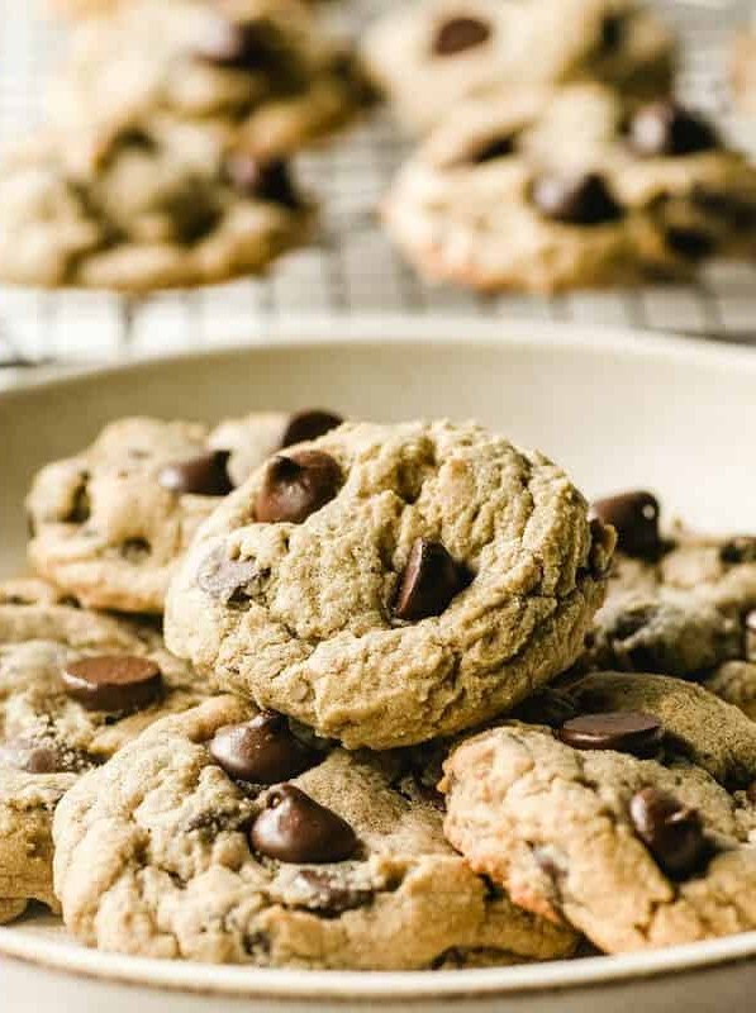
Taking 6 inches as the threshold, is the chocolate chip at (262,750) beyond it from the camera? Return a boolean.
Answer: true
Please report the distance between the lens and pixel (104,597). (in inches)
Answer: ~14.3 inches
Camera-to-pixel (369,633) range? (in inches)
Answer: ~12.5 inches
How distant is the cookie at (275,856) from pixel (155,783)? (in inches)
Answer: ~0.8 inches
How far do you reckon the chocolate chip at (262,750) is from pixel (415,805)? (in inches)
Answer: ~0.8 inches
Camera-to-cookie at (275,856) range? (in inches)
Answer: ~12.0 inches
